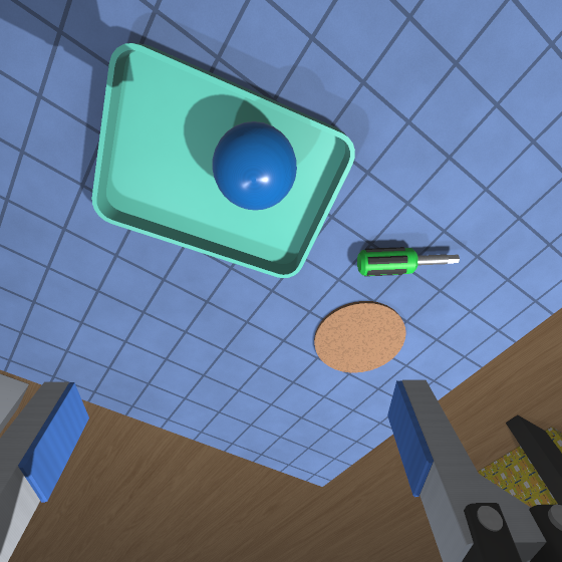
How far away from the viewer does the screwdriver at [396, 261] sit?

297 mm.

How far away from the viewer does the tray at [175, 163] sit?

269 mm.

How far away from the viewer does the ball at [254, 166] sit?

217 mm.

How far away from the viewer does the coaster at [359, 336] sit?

364 mm.

